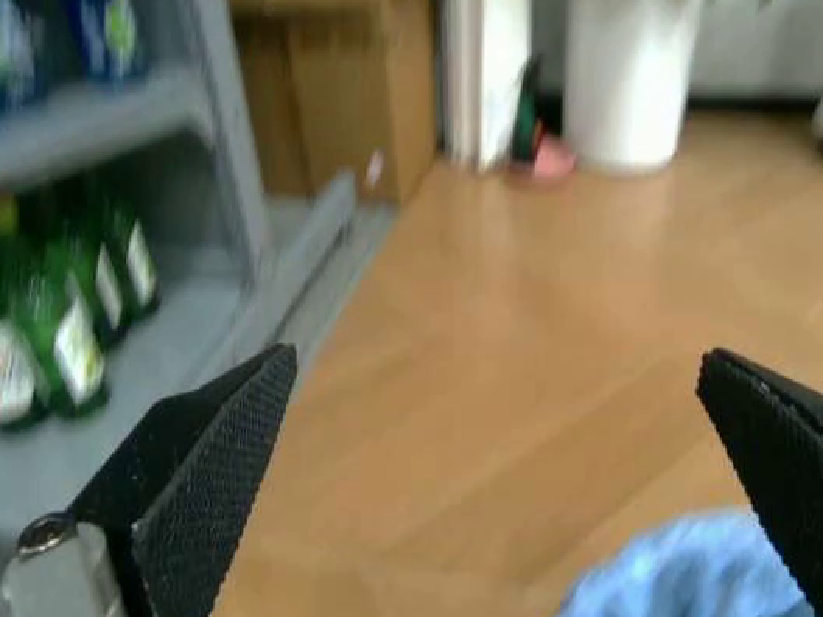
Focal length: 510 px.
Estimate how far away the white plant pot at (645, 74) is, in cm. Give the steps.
Real size ≈ 31.9 cm
Opposite edges: (569, 71), (688, 77)
Size in pixels = √((688 − 569)² + (77 − 71)²) = 119 px
Depth = focal length × real size / size in pixels = 510 × 31.9 / 119 = 136.7 cm
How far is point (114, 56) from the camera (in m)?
0.629
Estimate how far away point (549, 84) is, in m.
1.755
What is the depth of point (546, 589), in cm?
57.6
